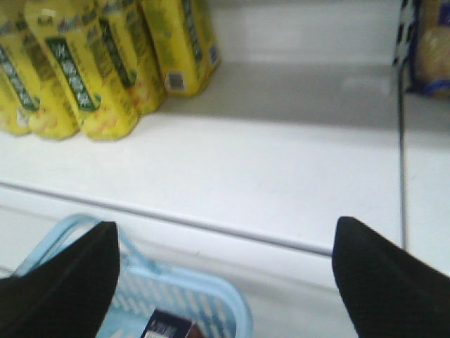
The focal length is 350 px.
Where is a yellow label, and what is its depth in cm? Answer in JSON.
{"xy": [66, 28], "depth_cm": 34.1}
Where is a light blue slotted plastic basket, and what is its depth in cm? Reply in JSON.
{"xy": [202, 297], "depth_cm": 36.0}
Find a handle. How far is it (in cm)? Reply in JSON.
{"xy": [49, 246], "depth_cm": 28.9}
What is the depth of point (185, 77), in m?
0.474
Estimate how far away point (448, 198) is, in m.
0.284
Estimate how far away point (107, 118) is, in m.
0.409
